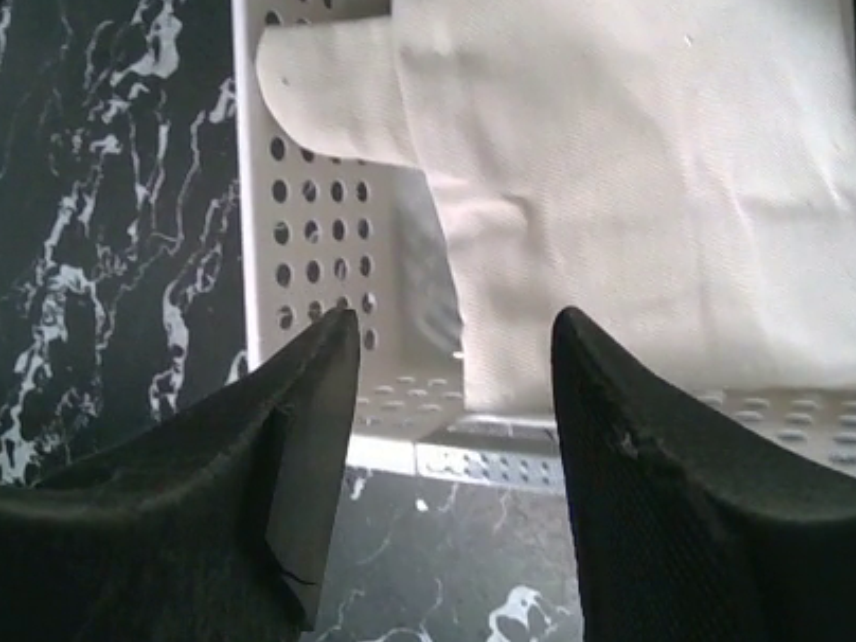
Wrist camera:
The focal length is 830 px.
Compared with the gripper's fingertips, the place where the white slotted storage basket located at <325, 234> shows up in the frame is higher.
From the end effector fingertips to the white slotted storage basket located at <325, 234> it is 16.5 cm.
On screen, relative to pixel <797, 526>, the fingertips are higher.
